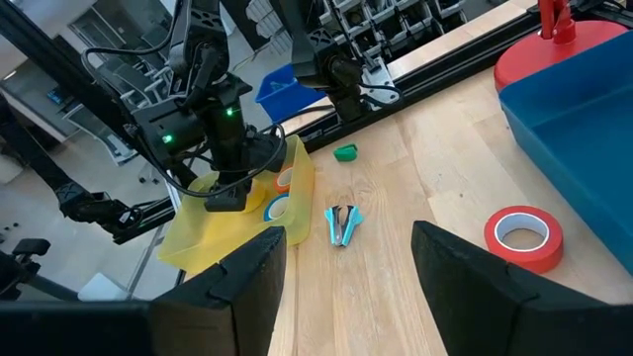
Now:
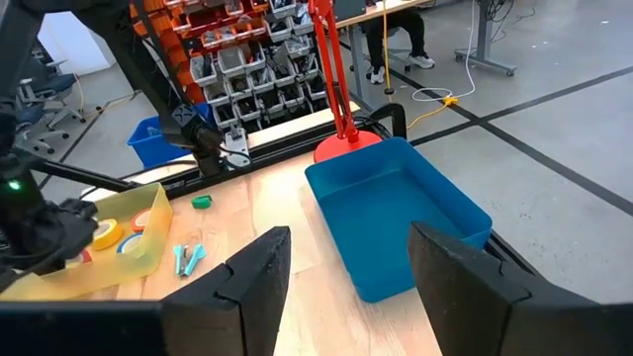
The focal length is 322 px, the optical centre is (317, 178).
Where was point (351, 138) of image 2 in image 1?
[562, 36]
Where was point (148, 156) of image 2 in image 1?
[276, 111]
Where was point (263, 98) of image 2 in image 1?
[383, 28]
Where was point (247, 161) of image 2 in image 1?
[396, 96]
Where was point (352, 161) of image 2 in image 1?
[582, 68]
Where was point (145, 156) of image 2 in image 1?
[273, 112]
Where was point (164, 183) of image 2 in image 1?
[300, 135]
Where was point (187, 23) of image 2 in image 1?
out of view
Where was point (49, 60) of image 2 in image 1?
hidden
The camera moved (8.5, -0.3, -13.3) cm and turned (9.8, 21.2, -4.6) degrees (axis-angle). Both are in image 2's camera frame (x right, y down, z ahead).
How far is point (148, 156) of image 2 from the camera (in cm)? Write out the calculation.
Same point in image 1: (276, 111)
Lens distortion: small
With the camera's turn undone = (276, 111) rotated by (-9.8, -21.2, 4.6) degrees = (149, 154)
Shift in y = 154 - 156 = -2 px, too small to triangulate
Estimated depth ≈ 229.4 cm
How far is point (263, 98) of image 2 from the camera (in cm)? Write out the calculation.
Same point in image 1: (383, 28)
Lens distortion: small
With the camera's turn undone = (383, 28) rotated by (-9.8, -21.2, 4.6) degrees = (271, 93)
Shift in x = 271 - 263 = 8 px, too small to triangulate
Estimated depth ≈ 242.6 cm
